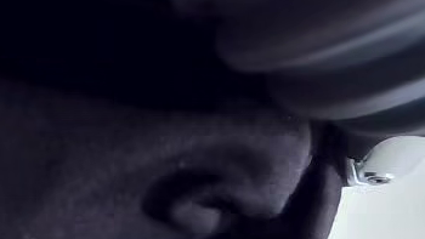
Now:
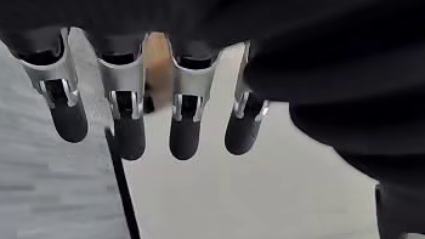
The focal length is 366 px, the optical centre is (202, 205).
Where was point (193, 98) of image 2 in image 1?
moved
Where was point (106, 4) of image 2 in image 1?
on the gripper
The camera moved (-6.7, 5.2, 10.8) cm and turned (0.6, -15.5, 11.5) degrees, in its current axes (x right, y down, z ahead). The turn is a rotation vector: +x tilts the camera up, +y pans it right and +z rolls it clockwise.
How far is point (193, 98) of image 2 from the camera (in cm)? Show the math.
Match in image 1: it moved, so can't triangulate
Depth ≈ 16.7 cm
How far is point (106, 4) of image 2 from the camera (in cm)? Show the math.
Match in image 1: it moves with the camera, so can't triangulate
Depth ≈ 7.4 cm
